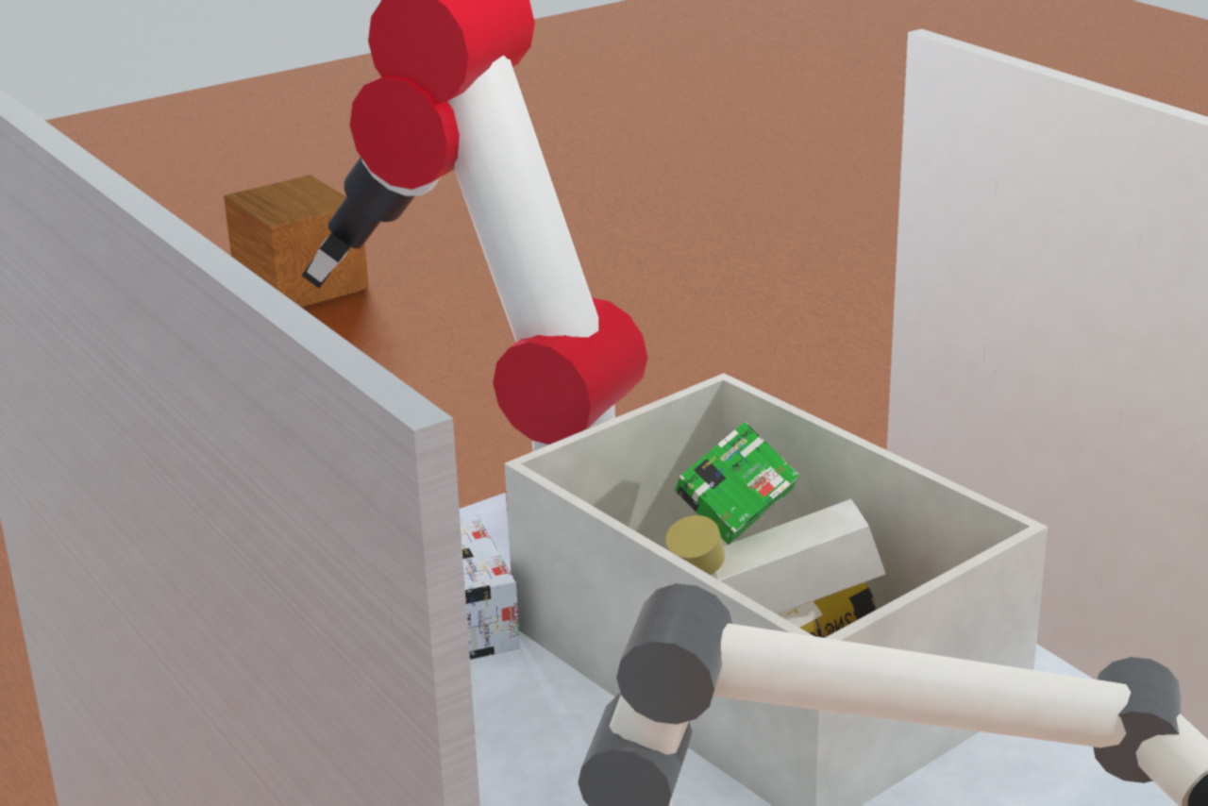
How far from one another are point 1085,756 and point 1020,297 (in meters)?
0.625

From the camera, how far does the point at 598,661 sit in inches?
62.42

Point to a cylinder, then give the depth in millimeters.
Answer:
(696, 543), 1553 millimeters

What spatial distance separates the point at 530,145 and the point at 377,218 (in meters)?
0.186

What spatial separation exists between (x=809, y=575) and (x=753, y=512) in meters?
0.087

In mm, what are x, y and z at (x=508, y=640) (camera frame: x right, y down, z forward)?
(-85, 210, 1641)

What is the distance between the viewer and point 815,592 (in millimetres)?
1547

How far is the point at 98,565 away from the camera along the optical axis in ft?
4.464

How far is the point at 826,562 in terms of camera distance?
60.69 inches

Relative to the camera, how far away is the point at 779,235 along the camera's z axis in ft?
15.878

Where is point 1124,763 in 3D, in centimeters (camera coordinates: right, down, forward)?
(36.6, 25.3, 130.1)

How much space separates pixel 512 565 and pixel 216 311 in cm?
69.3

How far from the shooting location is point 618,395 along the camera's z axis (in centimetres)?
177.7

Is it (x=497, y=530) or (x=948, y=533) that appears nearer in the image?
(x=948, y=533)

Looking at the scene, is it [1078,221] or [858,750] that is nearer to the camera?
[858,750]

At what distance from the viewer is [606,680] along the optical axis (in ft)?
5.202

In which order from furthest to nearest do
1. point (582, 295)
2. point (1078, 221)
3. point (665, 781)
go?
point (1078, 221) > point (582, 295) > point (665, 781)

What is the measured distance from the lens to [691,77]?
6078 millimetres
